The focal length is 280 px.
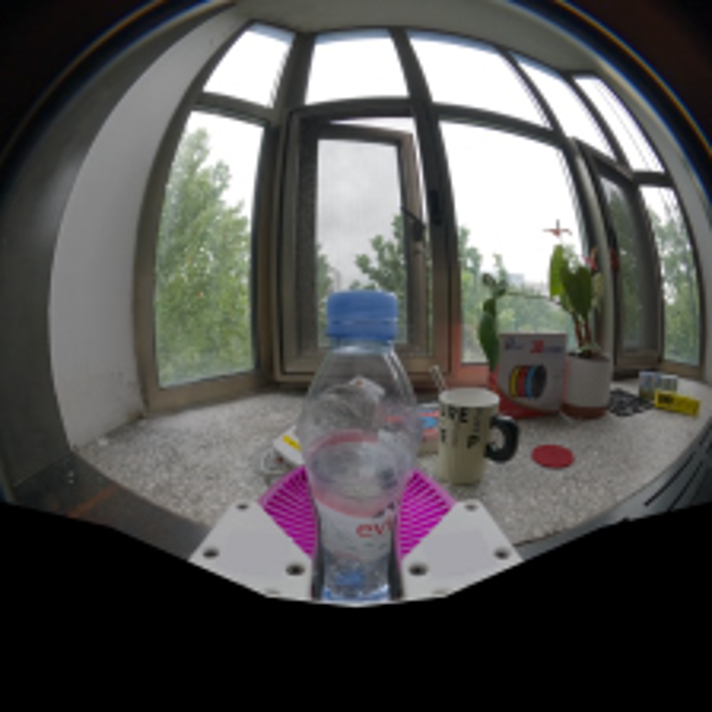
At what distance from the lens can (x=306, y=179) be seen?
0.864 meters

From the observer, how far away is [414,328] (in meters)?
0.947

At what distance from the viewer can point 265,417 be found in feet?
2.203

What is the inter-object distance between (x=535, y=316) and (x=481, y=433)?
2.575 feet

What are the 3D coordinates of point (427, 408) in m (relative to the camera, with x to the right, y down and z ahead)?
(0.177, 0.133, 0.668)

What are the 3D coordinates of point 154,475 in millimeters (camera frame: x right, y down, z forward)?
(-348, 207, 346)

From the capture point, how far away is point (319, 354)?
0.935 meters

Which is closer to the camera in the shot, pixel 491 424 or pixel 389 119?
pixel 491 424

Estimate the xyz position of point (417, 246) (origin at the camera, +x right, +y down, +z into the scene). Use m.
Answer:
(0.218, -0.385, 0.917)

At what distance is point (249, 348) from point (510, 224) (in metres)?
1.076

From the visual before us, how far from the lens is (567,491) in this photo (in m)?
0.273

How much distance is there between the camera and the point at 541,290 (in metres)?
0.866

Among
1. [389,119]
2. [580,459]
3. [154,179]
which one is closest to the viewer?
[580,459]

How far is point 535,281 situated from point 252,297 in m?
1.048

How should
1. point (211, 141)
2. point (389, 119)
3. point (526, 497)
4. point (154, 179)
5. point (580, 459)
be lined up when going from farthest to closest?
point (389, 119)
point (211, 141)
point (154, 179)
point (580, 459)
point (526, 497)

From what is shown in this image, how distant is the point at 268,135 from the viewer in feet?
2.719

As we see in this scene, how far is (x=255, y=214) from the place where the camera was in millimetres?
885

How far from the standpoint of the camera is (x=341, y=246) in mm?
917

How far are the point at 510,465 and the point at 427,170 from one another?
33.87 inches

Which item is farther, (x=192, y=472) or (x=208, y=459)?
(x=208, y=459)

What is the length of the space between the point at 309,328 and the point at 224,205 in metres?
0.553

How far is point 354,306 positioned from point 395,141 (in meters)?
1.121

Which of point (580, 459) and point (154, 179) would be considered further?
point (154, 179)
